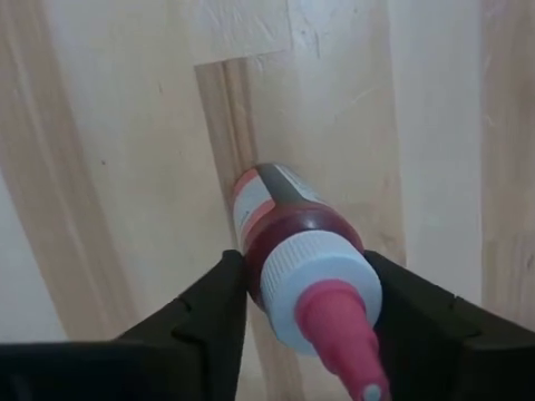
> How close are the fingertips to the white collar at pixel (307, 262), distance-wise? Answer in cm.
Close to 3.4 centimetres.
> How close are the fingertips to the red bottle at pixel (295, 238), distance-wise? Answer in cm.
Close to 2.7 centimetres.
